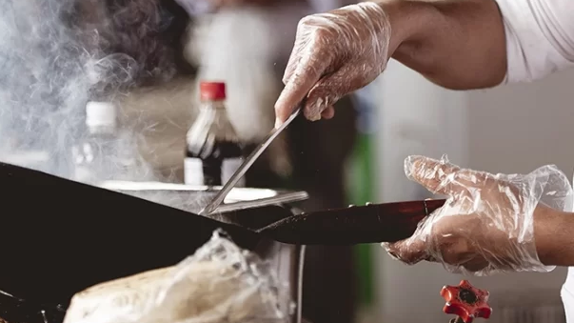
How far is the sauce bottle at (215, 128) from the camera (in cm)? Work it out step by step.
Edges: (213, 80), (213, 186)
Real size ≈ 12.9 cm
Size in pixels = 186 - 80 = 106 px
Focal length ≈ 1590 px
Depth = focal length * real size / size in pixels = 1590 * 12.9 / 106 = 193.5 cm
